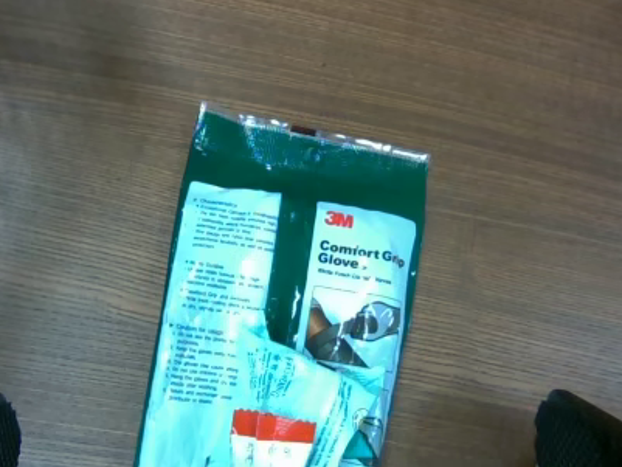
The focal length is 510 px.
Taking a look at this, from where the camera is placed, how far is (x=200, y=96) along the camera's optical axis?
0.290 metres

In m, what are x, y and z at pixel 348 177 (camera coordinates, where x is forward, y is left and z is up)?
(0.290, -0.021, 0.032)

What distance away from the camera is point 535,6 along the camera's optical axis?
349 mm

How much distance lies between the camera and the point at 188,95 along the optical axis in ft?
0.948

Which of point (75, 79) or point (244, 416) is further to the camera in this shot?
point (75, 79)

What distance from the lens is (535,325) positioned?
0.306 meters

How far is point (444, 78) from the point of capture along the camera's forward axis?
325 mm

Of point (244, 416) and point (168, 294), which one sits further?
point (168, 294)

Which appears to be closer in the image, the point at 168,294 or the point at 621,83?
the point at 168,294

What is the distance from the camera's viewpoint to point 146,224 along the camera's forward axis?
27.1cm

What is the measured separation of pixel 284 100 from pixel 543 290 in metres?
0.194

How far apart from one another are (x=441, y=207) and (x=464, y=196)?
0.056ft

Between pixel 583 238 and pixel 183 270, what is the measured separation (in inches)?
9.66

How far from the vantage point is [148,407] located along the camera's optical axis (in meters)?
0.246

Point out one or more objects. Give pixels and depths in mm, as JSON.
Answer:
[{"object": "green glove package", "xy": [303, 287], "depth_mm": 267}]

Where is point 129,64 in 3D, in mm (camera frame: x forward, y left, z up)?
(285, 105, 97)

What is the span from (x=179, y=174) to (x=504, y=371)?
21.9cm

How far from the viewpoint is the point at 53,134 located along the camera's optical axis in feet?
0.885
